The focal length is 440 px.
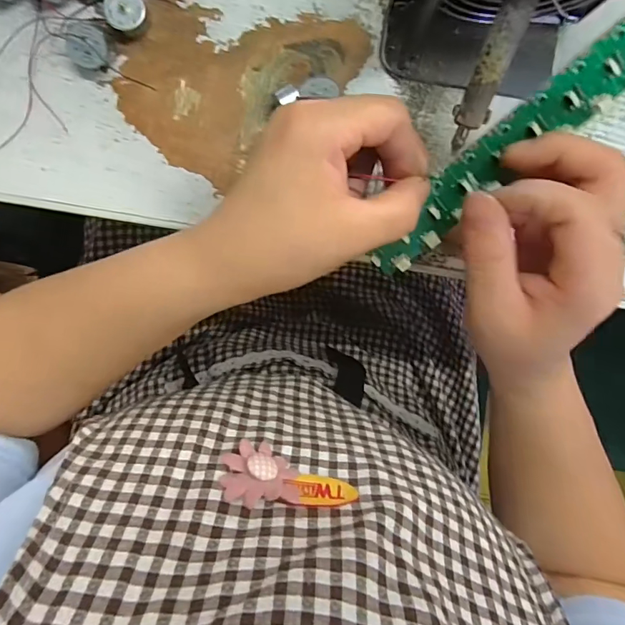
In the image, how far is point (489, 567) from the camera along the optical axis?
0.224 meters

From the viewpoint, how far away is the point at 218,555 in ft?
0.613

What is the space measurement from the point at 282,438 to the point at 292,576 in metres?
0.077

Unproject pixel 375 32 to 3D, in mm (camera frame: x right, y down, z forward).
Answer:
(39, -177, 254)

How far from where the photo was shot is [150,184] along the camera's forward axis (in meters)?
0.257

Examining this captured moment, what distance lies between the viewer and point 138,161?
0.256 m

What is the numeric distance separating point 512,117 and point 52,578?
0.857ft

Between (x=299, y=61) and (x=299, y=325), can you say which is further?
(x=299, y=325)

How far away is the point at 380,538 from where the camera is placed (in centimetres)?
19.6

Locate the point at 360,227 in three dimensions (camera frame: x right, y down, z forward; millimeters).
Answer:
(20, -38, 181)

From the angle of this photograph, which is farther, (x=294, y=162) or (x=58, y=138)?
(x=58, y=138)

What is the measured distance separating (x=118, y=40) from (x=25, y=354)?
18.7cm

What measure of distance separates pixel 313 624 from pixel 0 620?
0.099 meters

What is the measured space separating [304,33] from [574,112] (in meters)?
0.163

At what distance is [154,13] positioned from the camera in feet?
0.807

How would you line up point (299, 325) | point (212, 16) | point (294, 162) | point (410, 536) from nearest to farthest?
point (294, 162), point (410, 536), point (212, 16), point (299, 325)

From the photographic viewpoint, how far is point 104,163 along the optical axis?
0.256 m

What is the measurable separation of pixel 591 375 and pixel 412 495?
1385mm

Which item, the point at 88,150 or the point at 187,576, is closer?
the point at 187,576

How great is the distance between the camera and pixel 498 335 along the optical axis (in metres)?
0.216

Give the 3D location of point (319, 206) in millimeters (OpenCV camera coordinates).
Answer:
(3, -44, 173)

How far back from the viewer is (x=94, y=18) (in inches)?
9.63

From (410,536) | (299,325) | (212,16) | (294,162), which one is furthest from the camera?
(299,325)
